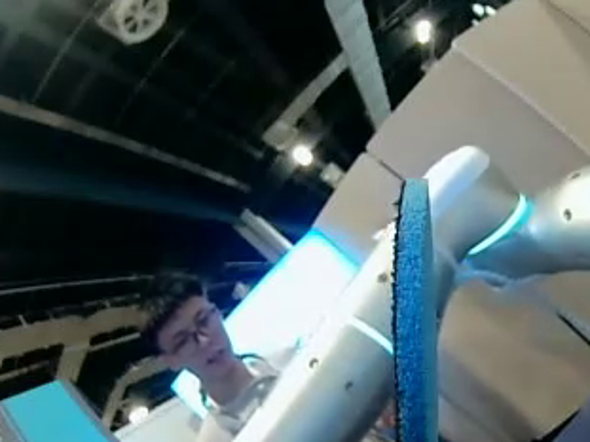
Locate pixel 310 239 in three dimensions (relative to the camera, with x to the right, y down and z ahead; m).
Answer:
(0.075, 0.093, 1.968)

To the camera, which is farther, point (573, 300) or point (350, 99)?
point (350, 99)

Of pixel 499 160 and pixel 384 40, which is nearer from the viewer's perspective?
pixel 499 160

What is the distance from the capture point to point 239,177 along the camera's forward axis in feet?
22.56

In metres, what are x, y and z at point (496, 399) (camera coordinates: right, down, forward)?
(1.032, 0.931, 1.750)

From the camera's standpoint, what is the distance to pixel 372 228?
200.1 cm

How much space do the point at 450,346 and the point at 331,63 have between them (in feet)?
17.67

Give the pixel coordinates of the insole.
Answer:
(416,359)

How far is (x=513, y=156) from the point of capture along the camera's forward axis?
164.7cm

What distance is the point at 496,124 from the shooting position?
1.67 m

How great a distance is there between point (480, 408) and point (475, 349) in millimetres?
365

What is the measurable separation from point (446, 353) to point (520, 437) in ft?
2.23

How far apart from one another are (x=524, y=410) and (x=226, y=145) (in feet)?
18.32

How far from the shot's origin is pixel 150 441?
3.36 metres

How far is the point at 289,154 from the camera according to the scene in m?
7.03

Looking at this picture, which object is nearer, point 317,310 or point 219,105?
point 317,310

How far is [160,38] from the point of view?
14.802ft

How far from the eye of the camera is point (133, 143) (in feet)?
17.07
